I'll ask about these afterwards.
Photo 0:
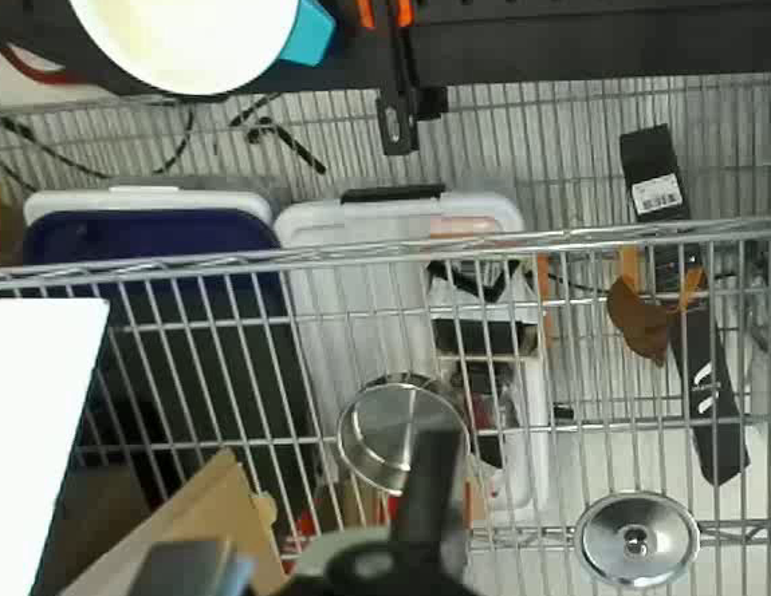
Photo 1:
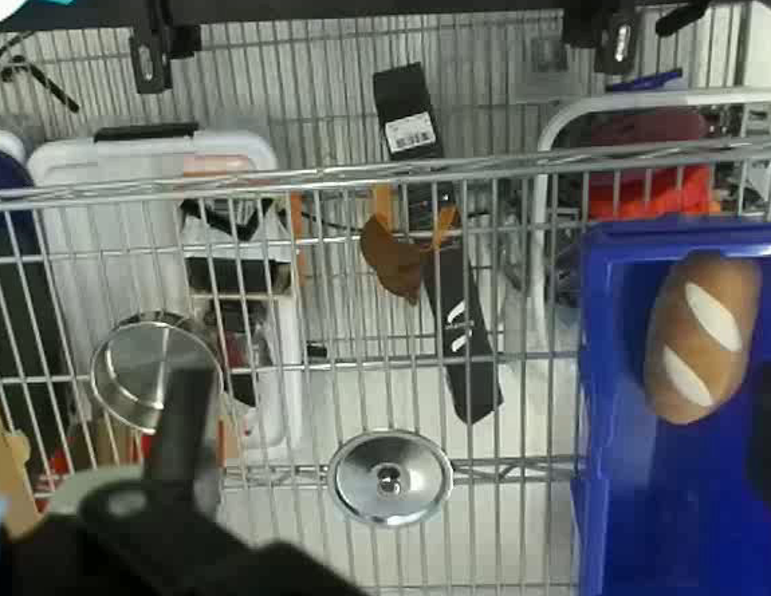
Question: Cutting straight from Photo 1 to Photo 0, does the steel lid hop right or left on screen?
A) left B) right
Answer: B

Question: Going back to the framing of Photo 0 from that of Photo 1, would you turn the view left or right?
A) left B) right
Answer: A

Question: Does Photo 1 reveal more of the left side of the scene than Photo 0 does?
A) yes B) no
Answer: B

